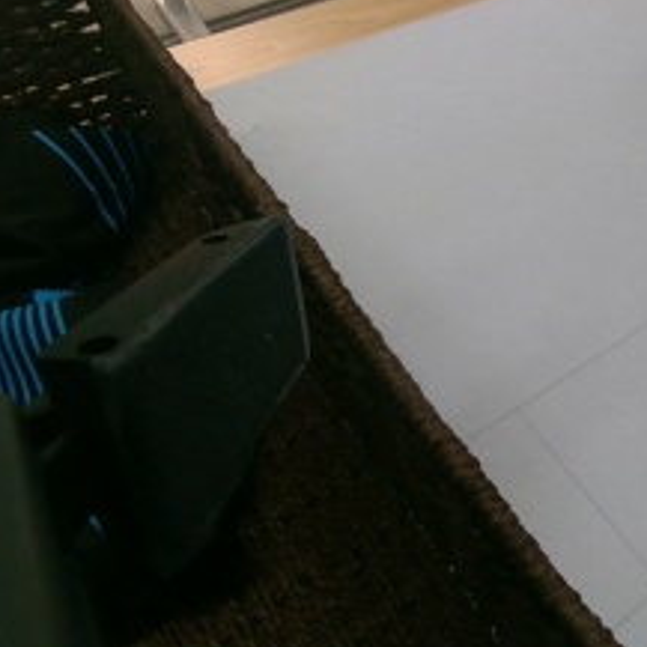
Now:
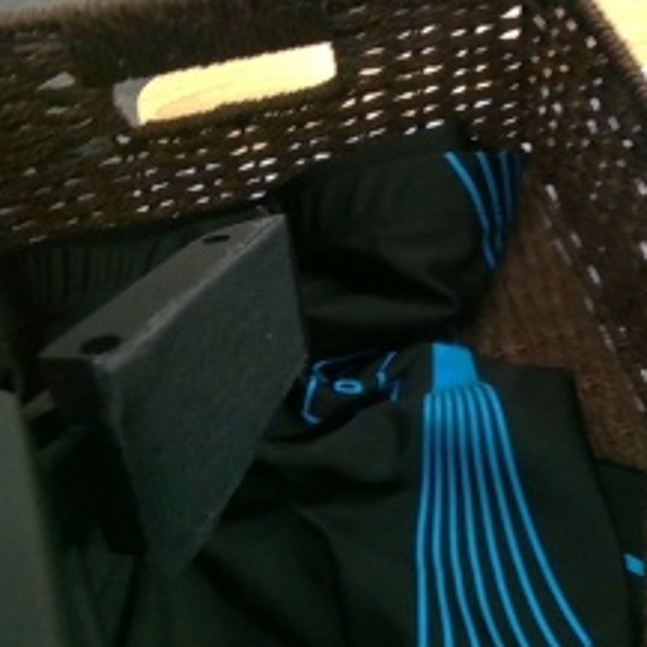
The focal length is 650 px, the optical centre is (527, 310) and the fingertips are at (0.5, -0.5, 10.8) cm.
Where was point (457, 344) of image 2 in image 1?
[63, 288]
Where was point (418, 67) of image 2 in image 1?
[4, 67]
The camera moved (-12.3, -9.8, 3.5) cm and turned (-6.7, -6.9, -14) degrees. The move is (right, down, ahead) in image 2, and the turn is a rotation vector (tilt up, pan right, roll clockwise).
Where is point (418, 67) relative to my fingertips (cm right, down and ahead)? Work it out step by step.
In image 1: (4, 67)
Lens distortion: small
Without the rotation = (4, 67) rotated by (6.7, 6.9, 14) degrees = (174, -110)
Disparity in x = 174 - 418 = -244 px
Pixels from centre = 174 - 527 = -353 px
Depth = (focal length × move right - pixels from centre × move ahead) / disparity = (650 × (-12.3) - (-353) × 3.5) / (-244) = (-7995 - (-1235.5)) / (-244) = -6759.5 / (-244) = 27.7 cm
Right of the camera = (x - centre x) × depth / focal length = (418 - 527) × 27.7 / 650 = -4.6 cm
Down from the camera = (y - centre y) × depth / focal length = (67 - 310) × 27.7 / 650 = -10.4 cm
Offset = (right, down, depth) - fingertips = (-4.6, -10.4, 27.7) - (0.5, -0.5, 10.8) = (-5.1, -9.9, 16.9) cm
Would closing now pinch that exact spot? no
